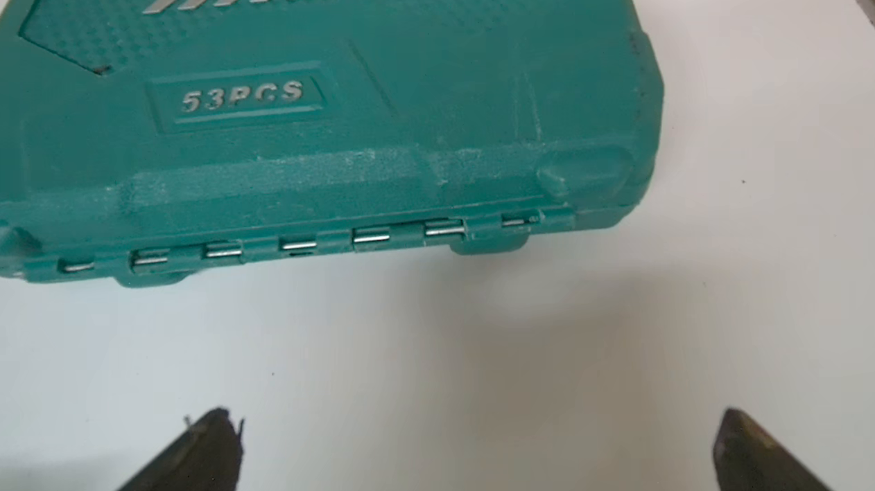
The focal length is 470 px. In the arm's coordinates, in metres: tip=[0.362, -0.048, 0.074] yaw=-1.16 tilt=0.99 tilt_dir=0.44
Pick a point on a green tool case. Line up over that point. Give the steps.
Green tool case: pixel (341, 58)
Going straight down, the gripper lands at: (485, 454)
Offset right in the picture ≈ -0.050 m
Offset up in the picture ≈ 0.111 m
Picture right, in the arm's axes = (cos(yaw), sin(yaw)) = (cos(-1.16), sin(-1.16)) = (0.399, -0.917)
Picture up, in the arm's axes = (-sin(yaw), cos(yaw)) = (0.917, 0.399)
Move = offset right · picture right + offset up · picture up = -0.050 · (0.399, -0.917) + 0.111 · (0.917, 0.399) = (0.082, 0.090) m
Goal = tip + move = (0.362, -0.048) + (0.082, 0.090) = (0.444, 0.042) m
Length of the move = √(0.082² + 0.090²) = 0.122 m
Lined up to begin with (within 0.02 m)? 0.122 ≥ 0.02, so no
